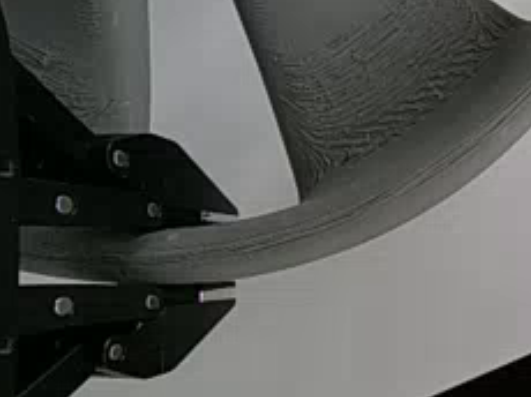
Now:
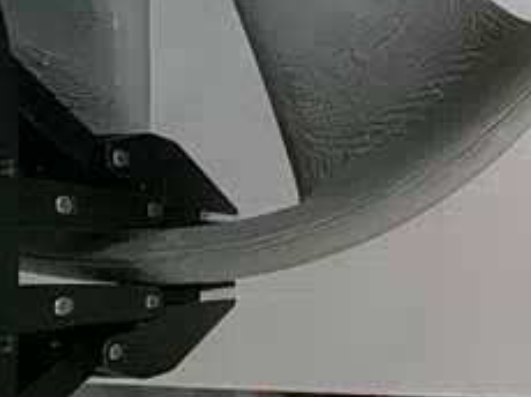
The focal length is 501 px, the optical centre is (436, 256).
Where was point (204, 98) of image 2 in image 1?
[242, 179]
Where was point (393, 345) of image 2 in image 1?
[495, 315]
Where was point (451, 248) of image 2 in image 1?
[512, 212]
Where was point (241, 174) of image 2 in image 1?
hidden
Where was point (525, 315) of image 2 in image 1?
out of view
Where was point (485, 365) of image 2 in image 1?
out of view
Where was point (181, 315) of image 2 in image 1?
on the gripper
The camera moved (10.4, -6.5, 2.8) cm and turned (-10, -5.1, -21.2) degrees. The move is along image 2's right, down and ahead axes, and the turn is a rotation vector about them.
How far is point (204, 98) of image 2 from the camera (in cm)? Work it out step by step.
In image 1: (242, 179)
Lens distortion: small
Without the rotation = (242, 179) rotated by (10, 5.1, 21.2) degrees = (340, 31)
Disparity in x = 340 − 204 = 136 px
Pixels from centre = 340 − 436 = -96 px
Depth = (focal length × move right − pixels from centre × move ahead) ÷ disparity = (501 × 10.4 − (-96) × 2.8) ÷ 136 = (5210.4 − (-268.8)) ÷ 136 = 5479.2 ÷ 136 = 40.3 cm
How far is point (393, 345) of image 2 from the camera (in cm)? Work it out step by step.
In image 1: (495, 315)
Lens distortion: small
Without the rotation = (495, 315) rotated by (10, 5.1, 21.2) degrees = (530, 255)
Disparity in x = 530 − 393 = 137 px
Pixels from centre = 530 − 436 = 94 px
Depth = (focal length × move right − pixels from centre × move ahead) ÷ disparity = (501 × 10.4 − 94 × 2.8) ÷ 137 = (5210.4 − 263.2) ÷ 137 = 4947.2 ÷ 137 = 36.1 cm
